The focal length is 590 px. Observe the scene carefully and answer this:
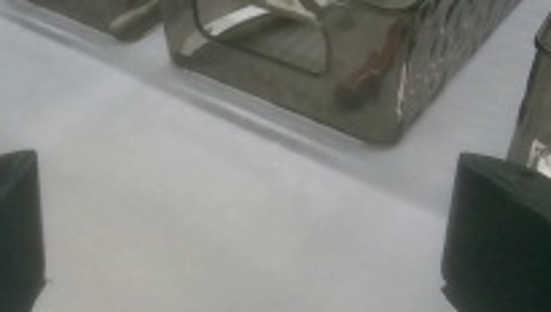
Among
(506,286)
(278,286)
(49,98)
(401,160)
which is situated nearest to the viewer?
(506,286)

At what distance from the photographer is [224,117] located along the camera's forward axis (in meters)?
0.320

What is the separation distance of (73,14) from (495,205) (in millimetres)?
367

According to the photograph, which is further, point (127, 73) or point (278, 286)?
point (127, 73)

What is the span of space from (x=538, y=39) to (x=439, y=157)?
0.082 meters

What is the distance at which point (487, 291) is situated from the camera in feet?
0.300

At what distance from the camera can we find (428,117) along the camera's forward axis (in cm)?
31.2

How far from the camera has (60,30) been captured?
395 mm

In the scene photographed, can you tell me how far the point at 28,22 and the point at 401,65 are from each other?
28.2cm

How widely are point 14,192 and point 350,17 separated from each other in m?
0.201

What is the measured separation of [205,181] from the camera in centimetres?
28.5

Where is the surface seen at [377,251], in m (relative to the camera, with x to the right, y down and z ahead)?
(0.041, 0.040, 0.253)

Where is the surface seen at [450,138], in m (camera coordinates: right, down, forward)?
(0.084, -0.009, 0.300)

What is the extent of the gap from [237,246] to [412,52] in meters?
0.112

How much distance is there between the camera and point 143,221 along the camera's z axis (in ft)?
0.880

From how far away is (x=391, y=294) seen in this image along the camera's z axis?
0.782ft

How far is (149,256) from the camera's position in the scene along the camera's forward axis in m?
0.253

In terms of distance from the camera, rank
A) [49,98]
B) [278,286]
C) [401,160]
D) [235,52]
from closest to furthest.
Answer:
[278,286], [401,160], [235,52], [49,98]

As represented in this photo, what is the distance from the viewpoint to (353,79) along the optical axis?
0.909 ft

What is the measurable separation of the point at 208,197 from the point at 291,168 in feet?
0.143

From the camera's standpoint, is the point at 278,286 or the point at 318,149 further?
the point at 318,149

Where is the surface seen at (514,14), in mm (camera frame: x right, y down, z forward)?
(142, -86, 375)

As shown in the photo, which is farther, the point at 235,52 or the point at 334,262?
the point at 235,52
